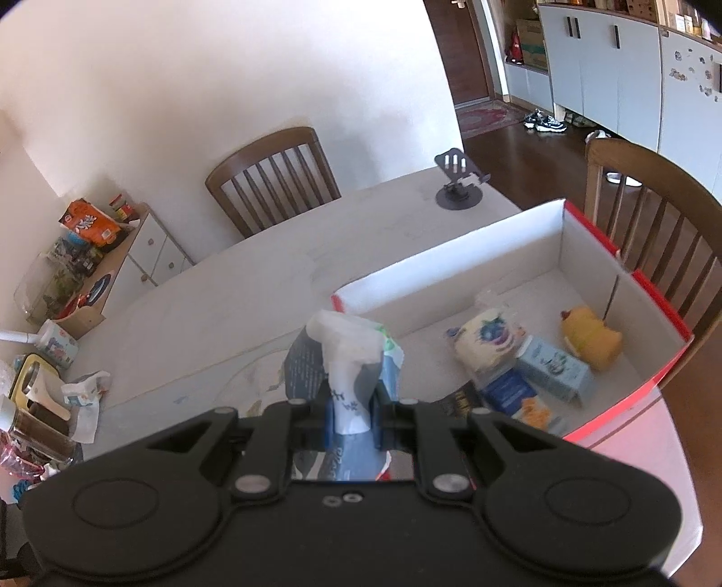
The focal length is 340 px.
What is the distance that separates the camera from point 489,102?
2499 millimetres

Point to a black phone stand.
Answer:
(458, 188)

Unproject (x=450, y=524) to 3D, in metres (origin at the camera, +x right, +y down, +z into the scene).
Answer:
(0.016, 0.036, 0.045)

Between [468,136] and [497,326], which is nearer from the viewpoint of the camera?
[497,326]

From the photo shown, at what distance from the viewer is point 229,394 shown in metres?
0.444

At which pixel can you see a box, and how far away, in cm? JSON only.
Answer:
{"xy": [594, 278], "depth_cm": 30.1}

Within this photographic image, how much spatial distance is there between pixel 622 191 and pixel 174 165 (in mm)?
1428

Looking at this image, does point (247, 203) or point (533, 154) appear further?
point (533, 154)

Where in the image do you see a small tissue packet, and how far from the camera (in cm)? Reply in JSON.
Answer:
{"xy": [490, 339], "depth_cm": 31.6}

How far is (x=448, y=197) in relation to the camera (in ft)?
1.796

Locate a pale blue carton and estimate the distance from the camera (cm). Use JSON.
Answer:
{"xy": [553, 368], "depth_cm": 27.8}

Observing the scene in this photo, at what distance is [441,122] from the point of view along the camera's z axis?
1186mm

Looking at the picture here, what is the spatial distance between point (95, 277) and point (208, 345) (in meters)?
0.817

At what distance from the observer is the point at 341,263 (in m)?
0.534

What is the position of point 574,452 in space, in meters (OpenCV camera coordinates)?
(0.049, 0.032, 0.058)

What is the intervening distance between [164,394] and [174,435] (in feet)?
1.688

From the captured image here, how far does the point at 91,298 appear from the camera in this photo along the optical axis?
82.4 centimetres

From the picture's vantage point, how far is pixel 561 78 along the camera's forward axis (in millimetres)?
1602

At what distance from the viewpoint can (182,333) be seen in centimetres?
57.1

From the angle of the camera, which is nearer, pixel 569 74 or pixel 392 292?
pixel 392 292

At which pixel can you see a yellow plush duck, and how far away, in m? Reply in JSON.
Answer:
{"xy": [591, 339], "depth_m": 0.269}

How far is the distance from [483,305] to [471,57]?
3.076m
